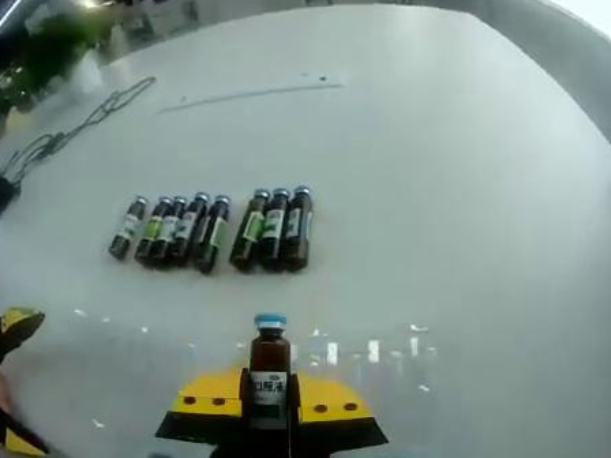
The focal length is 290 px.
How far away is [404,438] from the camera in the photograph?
0.422ft

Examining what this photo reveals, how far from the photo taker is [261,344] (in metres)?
0.107

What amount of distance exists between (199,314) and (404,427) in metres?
0.160

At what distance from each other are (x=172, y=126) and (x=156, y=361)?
323 millimetres

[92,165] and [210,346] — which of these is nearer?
[210,346]

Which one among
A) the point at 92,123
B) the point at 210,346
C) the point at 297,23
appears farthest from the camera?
the point at 297,23

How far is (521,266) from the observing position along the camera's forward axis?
0.179 m

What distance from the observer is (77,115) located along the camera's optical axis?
0.542 metres

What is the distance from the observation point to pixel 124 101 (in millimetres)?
487

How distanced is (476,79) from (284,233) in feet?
1.280

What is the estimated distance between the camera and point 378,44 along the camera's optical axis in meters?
0.445

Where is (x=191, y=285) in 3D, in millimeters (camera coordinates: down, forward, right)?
(45, 211, -89)

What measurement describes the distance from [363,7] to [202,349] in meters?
0.921

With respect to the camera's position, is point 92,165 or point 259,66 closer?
point 92,165

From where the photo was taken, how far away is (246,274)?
0.690 feet

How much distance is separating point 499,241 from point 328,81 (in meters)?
0.304

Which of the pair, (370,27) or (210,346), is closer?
(210,346)

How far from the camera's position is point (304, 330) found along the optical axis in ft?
0.591

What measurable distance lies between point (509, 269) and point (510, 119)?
227 mm

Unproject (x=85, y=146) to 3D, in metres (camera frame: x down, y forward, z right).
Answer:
(-0.159, 0.407, -0.407)

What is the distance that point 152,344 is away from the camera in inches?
7.21

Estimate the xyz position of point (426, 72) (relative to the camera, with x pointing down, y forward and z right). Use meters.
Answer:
(-0.234, 0.363, 0.186)

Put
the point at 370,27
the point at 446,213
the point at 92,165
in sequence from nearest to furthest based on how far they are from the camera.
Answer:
the point at 446,213
the point at 92,165
the point at 370,27
